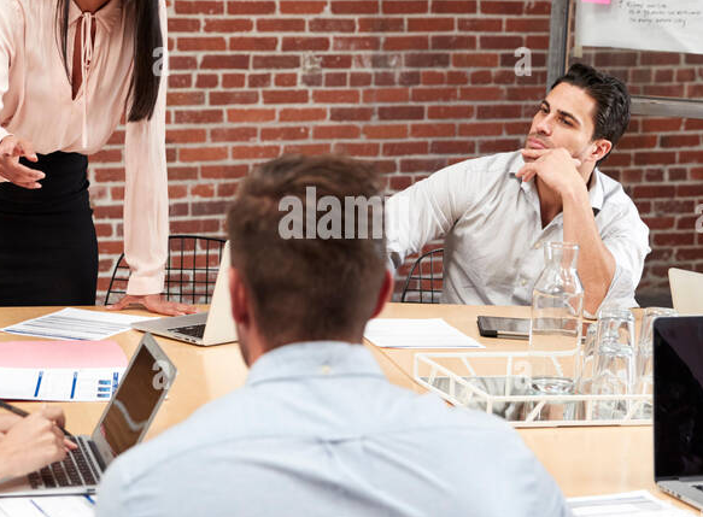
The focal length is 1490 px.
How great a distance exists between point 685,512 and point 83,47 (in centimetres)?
201

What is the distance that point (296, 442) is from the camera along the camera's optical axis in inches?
55.7

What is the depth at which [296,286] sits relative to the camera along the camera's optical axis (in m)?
1.52

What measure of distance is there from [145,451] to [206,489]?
0.28ft

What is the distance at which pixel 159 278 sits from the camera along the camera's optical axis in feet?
11.5

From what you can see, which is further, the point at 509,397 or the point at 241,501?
the point at 509,397

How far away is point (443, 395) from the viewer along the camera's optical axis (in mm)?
2555

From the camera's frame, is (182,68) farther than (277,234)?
Yes

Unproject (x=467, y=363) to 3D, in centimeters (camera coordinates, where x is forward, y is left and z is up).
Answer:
(280, -22, -20)

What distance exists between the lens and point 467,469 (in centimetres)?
144

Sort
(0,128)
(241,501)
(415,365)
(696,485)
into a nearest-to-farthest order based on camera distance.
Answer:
(241,501) < (696,485) < (415,365) < (0,128)

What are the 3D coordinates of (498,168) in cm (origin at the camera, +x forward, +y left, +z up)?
(365, -36, 22)

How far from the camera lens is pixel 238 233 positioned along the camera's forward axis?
1.58m

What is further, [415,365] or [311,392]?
[415,365]

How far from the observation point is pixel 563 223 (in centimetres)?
344

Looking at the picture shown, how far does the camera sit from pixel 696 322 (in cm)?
222

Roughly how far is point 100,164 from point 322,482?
4.71 m

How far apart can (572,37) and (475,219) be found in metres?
2.99

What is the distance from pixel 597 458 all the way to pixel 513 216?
4.34 ft

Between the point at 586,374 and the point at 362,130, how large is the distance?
3.81 m

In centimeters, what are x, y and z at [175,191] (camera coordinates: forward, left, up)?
(613, 72, 28)

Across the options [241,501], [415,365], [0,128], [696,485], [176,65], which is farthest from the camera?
[176,65]

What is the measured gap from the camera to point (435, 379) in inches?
107
